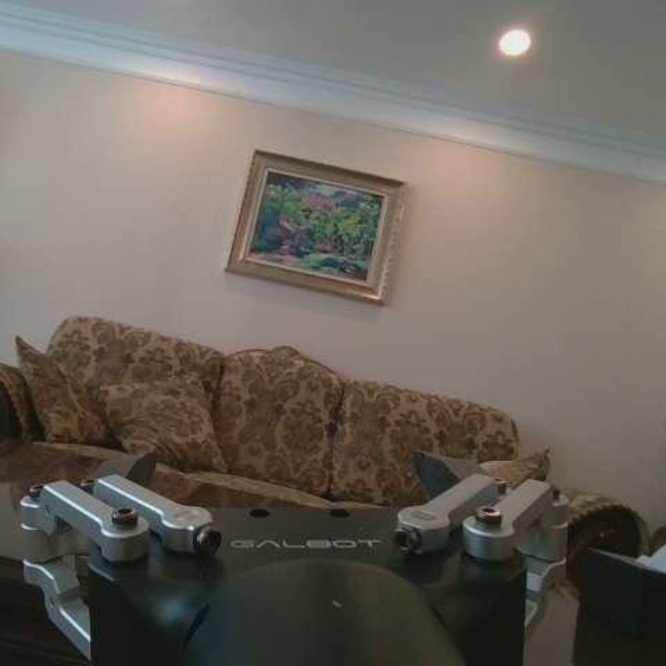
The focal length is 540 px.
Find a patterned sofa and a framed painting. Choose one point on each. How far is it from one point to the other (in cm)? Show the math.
Patterned sofa: pixel (267, 415), depth ≈ 218.6 cm
Framed painting: pixel (315, 224), depth ≈ 262.7 cm
Difference in the image plane ≈ 89.6 cm
Depth difference = 262.7 - 218.6 = 44.1 cm
Total distance = √(difference in the image plane² + depth difference²) = √(89.6² + 44.1²) = 99.9 cm
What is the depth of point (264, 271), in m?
2.598
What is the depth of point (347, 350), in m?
2.541
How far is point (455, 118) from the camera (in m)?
2.729
